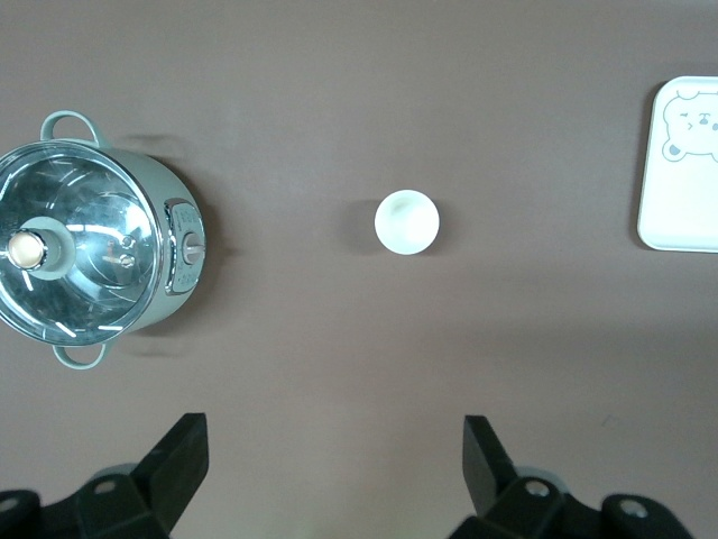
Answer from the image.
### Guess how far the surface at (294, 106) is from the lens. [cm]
59 centimeters

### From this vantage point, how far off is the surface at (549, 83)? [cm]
57 centimeters

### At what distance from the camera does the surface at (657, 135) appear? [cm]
56 centimeters

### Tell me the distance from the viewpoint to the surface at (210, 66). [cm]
60 centimeters

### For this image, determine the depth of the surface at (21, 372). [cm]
68 centimeters

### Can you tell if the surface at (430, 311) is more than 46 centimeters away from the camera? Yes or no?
yes

